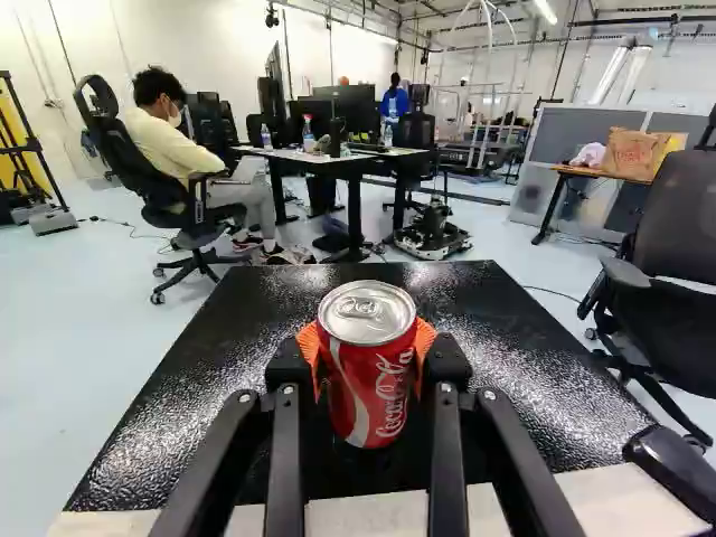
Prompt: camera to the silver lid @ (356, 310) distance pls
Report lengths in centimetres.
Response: The camera is 15.0cm from the silver lid @ (356, 310).

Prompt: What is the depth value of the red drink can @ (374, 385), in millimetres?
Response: Depth: 147mm.

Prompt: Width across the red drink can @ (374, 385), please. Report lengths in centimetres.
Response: Close to 4.8cm.

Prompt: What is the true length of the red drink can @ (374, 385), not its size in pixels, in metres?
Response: Estimated 0.111m.

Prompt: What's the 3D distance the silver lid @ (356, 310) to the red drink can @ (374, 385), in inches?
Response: About 1.7in apart.

